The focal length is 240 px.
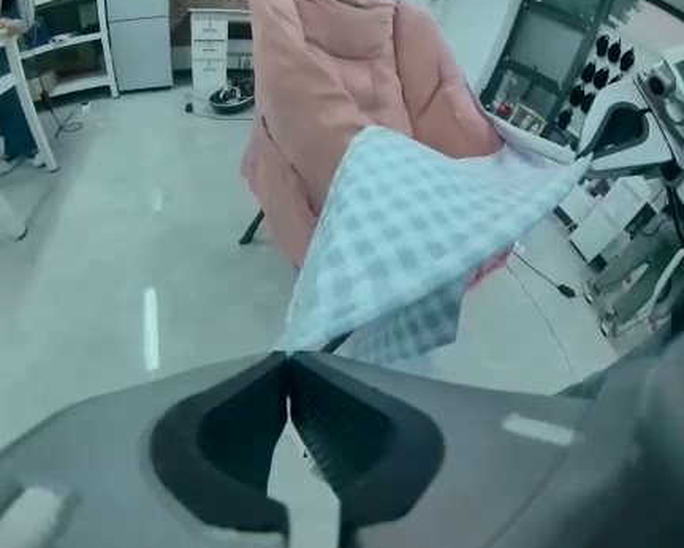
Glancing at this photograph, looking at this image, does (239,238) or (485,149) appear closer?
(485,149)

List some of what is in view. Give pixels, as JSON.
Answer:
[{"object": "cloth", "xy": [406, 235]}]

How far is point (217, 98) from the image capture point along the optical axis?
4.268 feet

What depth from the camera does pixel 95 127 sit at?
2.882ft

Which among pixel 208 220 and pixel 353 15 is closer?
pixel 353 15

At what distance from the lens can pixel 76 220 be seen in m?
0.58

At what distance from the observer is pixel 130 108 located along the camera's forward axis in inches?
43.44

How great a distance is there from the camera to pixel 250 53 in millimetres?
1833

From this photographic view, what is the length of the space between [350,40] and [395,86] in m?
0.19

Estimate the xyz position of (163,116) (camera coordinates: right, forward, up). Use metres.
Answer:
(-1.231, 1.157, 1.114)

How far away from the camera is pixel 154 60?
1.13 metres

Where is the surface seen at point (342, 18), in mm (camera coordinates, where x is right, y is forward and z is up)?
(43, 399, 618)

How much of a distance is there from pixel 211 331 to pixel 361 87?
2.677ft

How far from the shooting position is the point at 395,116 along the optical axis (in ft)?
2.01

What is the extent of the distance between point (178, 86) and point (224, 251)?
2.17 metres

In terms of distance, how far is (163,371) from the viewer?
1.710 ft

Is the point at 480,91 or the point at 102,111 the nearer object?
the point at 102,111

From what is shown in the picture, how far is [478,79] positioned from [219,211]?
11.320 ft
